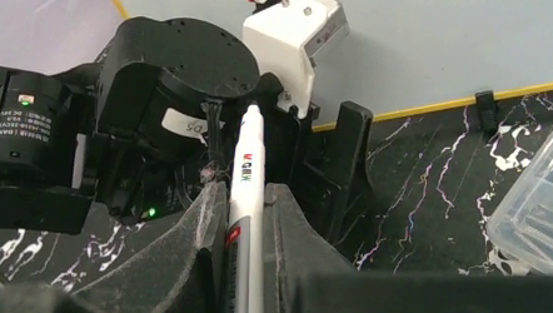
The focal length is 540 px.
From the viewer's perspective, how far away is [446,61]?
0.401 meters

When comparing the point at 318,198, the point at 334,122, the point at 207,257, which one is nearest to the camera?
the point at 207,257

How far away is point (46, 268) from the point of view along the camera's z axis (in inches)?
22.72

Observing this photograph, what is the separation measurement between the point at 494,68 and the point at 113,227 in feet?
1.294

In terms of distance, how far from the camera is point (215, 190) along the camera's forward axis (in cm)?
13.4

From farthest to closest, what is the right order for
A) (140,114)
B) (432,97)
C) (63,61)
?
(63,61) → (432,97) → (140,114)

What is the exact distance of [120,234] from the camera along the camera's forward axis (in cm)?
55.2

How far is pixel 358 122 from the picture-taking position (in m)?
0.334

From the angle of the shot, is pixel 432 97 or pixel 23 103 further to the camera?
pixel 432 97

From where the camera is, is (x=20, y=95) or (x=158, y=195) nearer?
(x=20, y=95)

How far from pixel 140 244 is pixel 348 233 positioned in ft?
0.710

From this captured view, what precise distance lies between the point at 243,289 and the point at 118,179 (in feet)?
0.678

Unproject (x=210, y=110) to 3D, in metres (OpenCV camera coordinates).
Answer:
(-0.031, -0.022, 0.255)

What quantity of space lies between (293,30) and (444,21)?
0.127 m

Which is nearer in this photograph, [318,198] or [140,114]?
[140,114]

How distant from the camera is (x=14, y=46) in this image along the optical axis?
2.367 feet

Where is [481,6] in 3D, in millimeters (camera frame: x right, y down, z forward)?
(140, -103, 367)

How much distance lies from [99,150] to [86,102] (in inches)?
1.67

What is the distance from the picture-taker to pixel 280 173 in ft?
1.150

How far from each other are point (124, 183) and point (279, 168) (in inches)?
4.01

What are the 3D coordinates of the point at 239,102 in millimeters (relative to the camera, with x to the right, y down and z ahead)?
(-18, -27, 265)

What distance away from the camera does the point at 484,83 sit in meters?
0.411

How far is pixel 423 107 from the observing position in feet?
1.430
